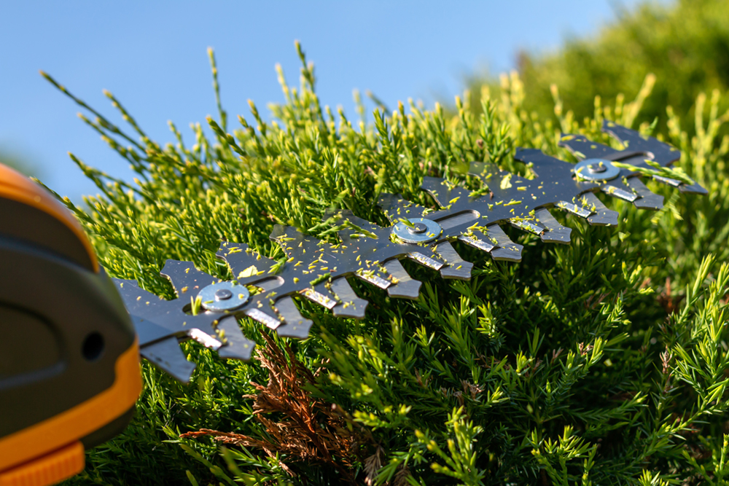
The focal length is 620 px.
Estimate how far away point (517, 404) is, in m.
0.223
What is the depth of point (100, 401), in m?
0.166
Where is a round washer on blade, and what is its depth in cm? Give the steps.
Location: (224, 296)
Opposite edges: (200, 298), (250, 294)
Size in pixels = sqrt((250 - 200)**2 + (298 - 294)**2) = 50 px
Actual size ~ 1.6 cm
Depth = focal length * actual size / size in pixels = 620 * 1.6 / 50 = 19.8 cm
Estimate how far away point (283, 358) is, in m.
0.219
